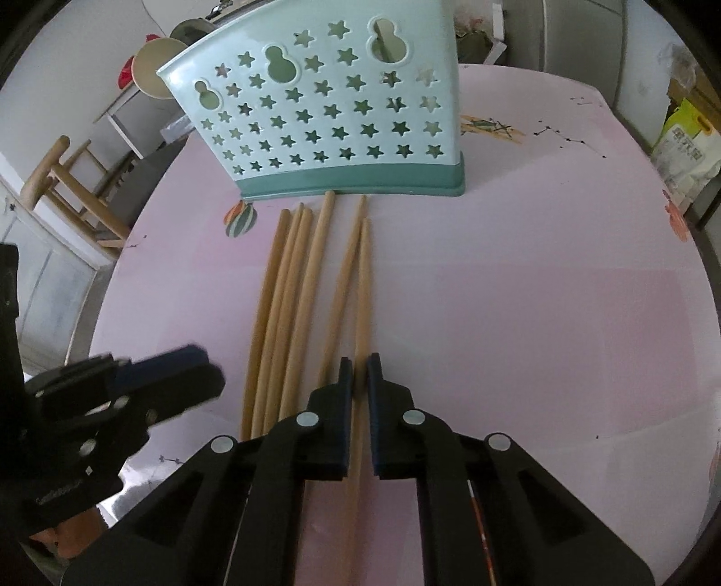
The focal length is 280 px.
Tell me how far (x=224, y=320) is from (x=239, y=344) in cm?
2.3

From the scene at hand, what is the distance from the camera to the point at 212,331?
0.17 meters

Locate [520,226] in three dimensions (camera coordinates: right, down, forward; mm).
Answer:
(102, -44, 147)

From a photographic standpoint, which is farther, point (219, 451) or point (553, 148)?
point (553, 148)

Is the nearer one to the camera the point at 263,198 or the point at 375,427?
the point at 375,427

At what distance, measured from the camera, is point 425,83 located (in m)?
0.11

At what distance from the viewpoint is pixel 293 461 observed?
6.2 cm

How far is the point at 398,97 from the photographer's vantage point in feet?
0.39

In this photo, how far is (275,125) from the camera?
0.490ft

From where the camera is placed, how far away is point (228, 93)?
12.6 cm

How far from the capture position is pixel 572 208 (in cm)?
14.2

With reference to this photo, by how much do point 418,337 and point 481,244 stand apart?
67 millimetres

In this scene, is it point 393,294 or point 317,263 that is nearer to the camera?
point 393,294

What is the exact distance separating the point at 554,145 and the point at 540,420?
22.4cm

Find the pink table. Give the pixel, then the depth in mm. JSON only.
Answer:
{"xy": [541, 316], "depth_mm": 121}

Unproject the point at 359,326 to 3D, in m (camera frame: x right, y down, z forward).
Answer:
(0.001, 0.015, 0.142)

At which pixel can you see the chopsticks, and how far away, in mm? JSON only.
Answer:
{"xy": [289, 307], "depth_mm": 158}

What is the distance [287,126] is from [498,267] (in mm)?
155

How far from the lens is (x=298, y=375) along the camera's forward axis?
5.47 inches
